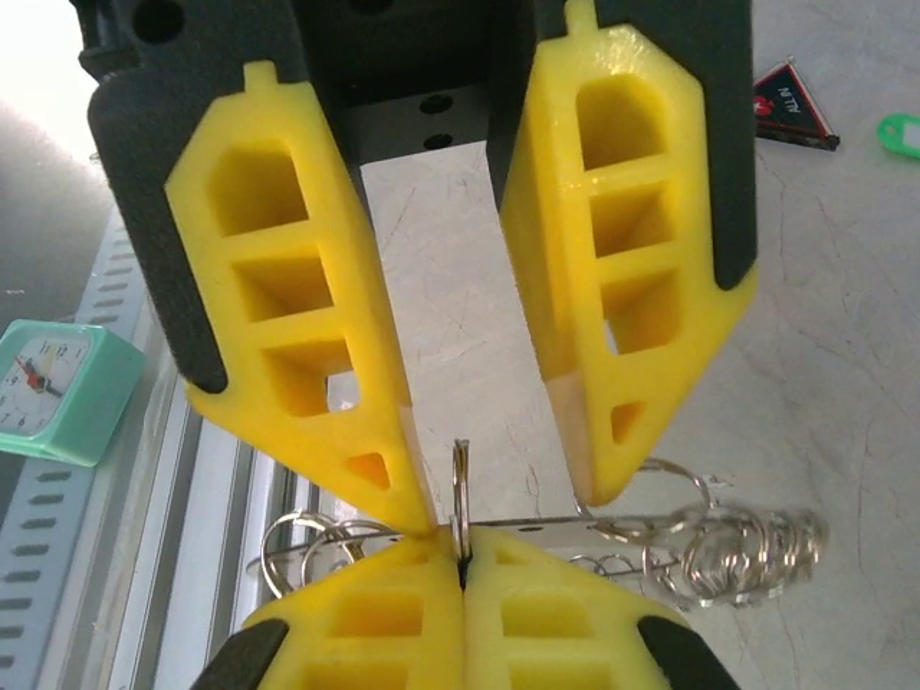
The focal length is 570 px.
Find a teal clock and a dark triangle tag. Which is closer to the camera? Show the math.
Teal clock: at (72, 374), depth ≈ 25.5 cm
Dark triangle tag: at (787, 114), depth ≈ 29.8 cm
Comparison: 25.5 < 29.8
Closer to the camera: teal clock
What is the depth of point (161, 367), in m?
0.287
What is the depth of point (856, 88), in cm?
30.9
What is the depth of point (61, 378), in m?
0.256
